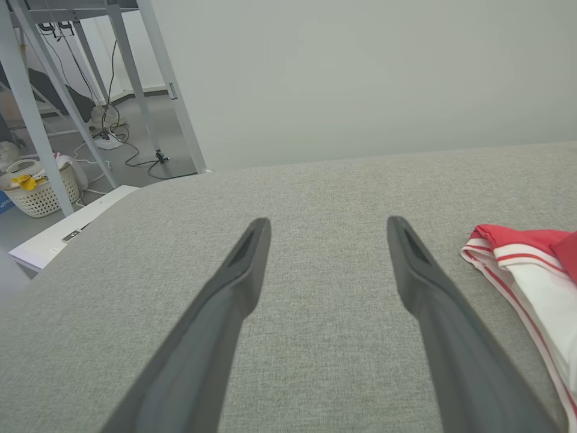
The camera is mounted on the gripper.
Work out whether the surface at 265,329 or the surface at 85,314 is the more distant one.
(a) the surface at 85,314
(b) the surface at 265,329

a

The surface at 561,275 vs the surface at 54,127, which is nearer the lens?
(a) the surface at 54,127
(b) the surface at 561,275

b

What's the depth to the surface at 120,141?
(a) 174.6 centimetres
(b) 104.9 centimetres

a

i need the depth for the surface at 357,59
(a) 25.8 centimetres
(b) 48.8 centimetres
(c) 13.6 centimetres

b

